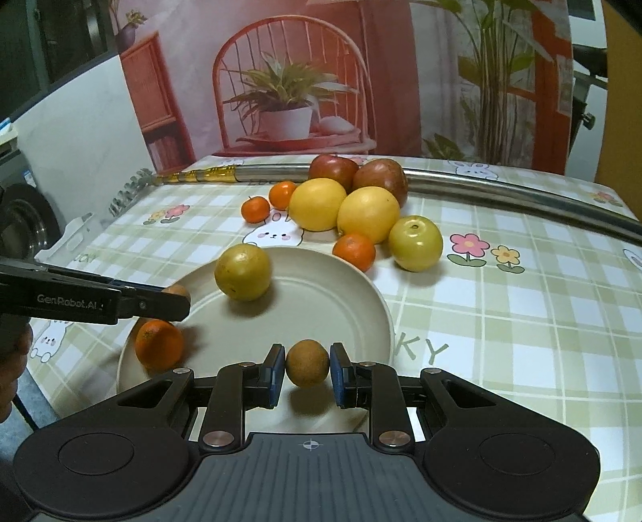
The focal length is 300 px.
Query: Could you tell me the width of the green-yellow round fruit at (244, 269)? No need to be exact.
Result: 45 mm.
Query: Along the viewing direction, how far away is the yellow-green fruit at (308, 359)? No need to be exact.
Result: 135 mm.
